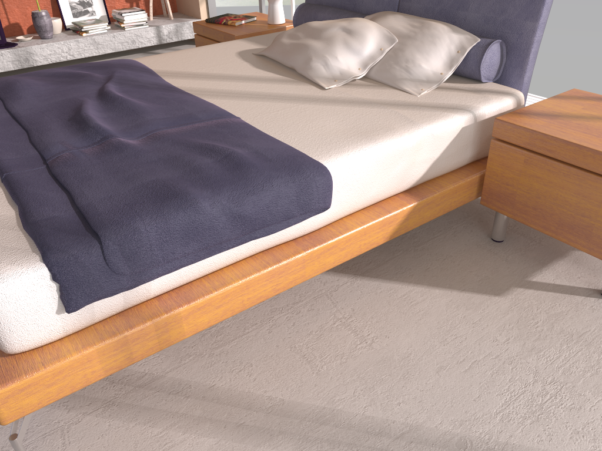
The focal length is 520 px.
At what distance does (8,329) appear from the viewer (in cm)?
131

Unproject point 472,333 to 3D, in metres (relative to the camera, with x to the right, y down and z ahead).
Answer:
(0.60, 0.38, 1.83)

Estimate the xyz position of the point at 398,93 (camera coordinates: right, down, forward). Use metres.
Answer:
(0.43, -0.59, 2.30)

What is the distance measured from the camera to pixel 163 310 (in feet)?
4.97

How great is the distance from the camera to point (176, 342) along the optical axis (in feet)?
5.15

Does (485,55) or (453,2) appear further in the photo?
(453,2)

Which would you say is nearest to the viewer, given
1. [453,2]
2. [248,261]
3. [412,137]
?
[248,261]

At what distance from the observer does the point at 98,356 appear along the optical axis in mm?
1422

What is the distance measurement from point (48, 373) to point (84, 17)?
488cm

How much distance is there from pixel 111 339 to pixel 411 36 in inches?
74.5

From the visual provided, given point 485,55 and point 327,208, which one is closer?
point 327,208

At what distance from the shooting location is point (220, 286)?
1602 millimetres

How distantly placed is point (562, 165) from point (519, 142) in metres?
0.18

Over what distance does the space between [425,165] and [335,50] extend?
2.70 feet

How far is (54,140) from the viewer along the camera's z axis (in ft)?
6.11

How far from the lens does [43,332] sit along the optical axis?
4.48 feet

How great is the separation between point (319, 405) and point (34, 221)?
3.21 feet

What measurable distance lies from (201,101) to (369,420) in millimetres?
1462

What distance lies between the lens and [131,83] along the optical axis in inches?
96.5

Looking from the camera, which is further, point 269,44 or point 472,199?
point 269,44

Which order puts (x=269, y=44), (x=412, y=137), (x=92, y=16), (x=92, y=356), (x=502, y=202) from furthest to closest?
(x=92, y=16) > (x=269, y=44) > (x=502, y=202) > (x=412, y=137) > (x=92, y=356)

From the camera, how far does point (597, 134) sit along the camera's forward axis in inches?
73.3

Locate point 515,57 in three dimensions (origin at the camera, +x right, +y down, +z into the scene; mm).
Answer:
(973, -765, 2368)
